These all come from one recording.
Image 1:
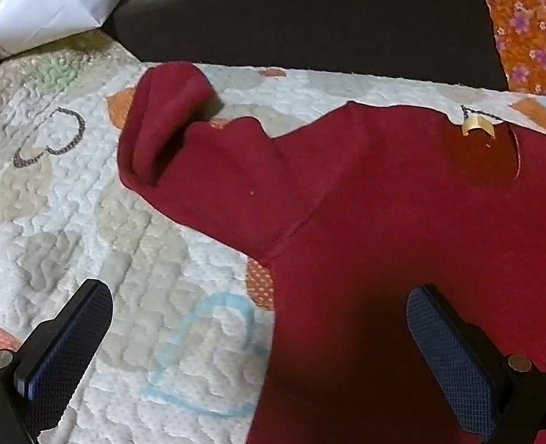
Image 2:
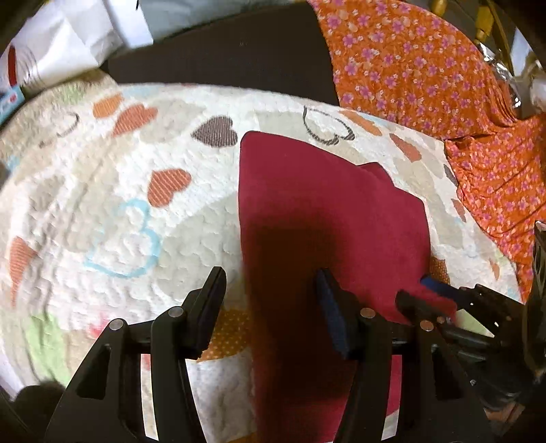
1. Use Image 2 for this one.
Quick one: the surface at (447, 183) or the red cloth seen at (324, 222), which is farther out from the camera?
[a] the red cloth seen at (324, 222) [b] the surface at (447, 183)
b
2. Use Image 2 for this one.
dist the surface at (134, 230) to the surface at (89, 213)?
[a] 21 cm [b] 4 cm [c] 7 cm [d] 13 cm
c
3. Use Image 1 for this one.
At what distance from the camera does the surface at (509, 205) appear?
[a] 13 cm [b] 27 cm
b
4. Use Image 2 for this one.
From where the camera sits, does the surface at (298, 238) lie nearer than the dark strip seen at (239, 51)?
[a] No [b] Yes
b
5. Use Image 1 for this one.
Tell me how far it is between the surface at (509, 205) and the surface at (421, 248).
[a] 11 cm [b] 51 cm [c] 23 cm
a
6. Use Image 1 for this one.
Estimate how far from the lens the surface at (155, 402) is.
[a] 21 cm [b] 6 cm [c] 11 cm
a
